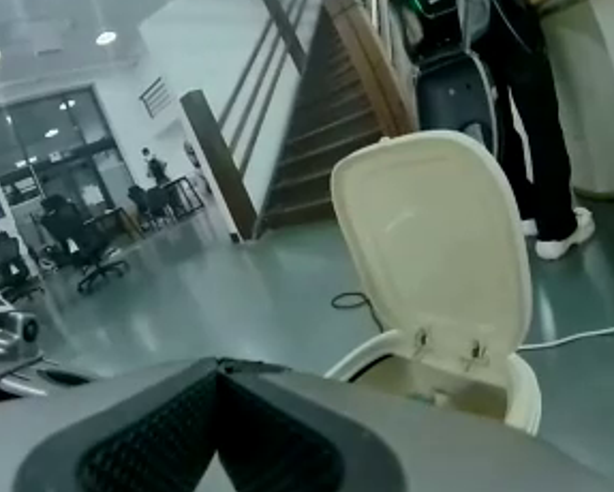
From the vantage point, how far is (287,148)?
3174 mm

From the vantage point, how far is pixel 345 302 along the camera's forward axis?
137.4 centimetres

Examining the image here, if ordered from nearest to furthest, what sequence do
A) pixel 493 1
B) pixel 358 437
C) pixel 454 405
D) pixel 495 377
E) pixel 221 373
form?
pixel 358 437, pixel 221 373, pixel 495 377, pixel 454 405, pixel 493 1

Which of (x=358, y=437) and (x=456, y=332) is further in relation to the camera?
(x=456, y=332)

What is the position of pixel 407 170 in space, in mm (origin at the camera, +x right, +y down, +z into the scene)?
(94, -67, 297)

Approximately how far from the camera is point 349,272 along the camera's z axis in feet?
5.21

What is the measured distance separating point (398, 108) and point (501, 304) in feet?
5.22

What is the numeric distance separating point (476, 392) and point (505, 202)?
251 millimetres

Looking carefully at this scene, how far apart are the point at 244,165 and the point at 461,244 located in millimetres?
2643

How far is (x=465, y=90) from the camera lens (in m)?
0.99

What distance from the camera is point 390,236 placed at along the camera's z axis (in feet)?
1.17

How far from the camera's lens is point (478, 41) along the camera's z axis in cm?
85.2

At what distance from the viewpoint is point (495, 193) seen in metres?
0.25

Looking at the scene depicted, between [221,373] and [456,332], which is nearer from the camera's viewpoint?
[221,373]

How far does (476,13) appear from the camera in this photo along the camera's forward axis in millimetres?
805

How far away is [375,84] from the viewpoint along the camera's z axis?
163.4 centimetres

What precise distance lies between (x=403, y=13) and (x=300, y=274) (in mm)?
1314

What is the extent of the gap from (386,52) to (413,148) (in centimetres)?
167.0

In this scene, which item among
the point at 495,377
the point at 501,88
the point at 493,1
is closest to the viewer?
the point at 495,377

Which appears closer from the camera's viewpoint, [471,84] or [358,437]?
[358,437]

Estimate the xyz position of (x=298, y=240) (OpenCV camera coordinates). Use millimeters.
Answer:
(-57, -37, 2306)

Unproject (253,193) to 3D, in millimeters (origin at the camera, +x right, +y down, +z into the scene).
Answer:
(-456, -455, 2770)

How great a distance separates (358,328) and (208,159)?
1.91 m
